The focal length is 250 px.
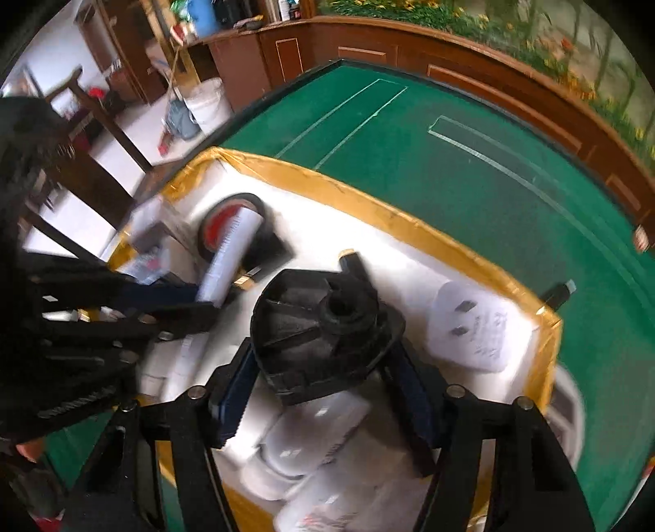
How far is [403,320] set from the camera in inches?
4.14

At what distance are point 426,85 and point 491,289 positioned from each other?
0.33m

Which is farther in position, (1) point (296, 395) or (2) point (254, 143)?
(2) point (254, 143)

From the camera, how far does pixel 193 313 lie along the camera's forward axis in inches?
4.54

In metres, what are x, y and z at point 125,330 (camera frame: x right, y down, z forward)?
(-0.081, 0.022, 0.076)

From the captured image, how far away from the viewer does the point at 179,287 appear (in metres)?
0.13

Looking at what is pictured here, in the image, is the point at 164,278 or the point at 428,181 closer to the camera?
the point at 164,278

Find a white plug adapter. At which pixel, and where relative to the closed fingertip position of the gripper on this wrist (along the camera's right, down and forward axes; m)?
(477, 327), offset (0.072, -0.011, -0.025)

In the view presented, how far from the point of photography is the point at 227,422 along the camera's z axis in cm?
6.9

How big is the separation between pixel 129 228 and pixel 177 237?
0.04 meters

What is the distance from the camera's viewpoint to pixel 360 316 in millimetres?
98

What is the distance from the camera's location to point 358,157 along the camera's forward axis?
21.0cm

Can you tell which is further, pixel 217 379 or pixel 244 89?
pixel 244 89

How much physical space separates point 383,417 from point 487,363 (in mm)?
60

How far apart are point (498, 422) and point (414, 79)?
1.351 ft

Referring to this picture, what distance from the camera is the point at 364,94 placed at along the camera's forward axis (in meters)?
0.26

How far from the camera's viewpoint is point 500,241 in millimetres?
166

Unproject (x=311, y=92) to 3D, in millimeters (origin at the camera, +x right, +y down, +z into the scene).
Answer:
(-20, -246, 273)

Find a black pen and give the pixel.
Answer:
(559, 292)
